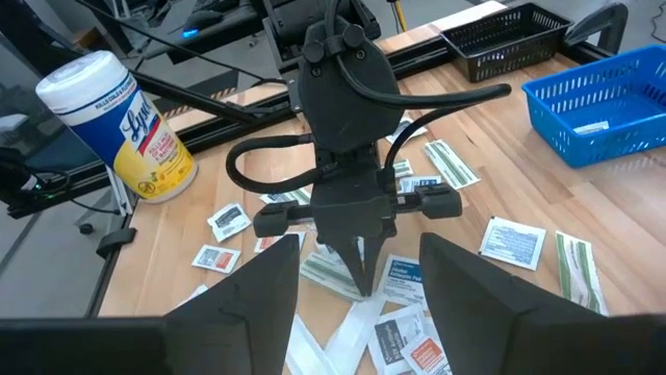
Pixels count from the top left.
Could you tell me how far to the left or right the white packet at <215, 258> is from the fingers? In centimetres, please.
left by 15
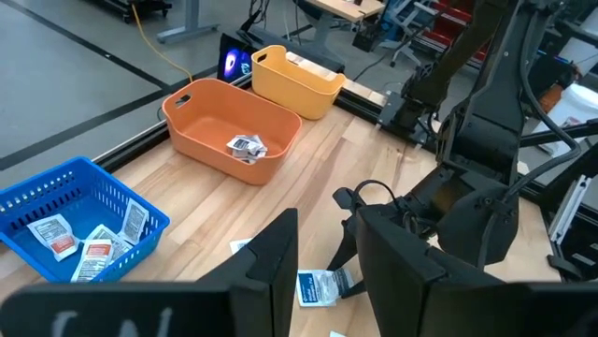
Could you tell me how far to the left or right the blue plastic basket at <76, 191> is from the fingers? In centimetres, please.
left by 30
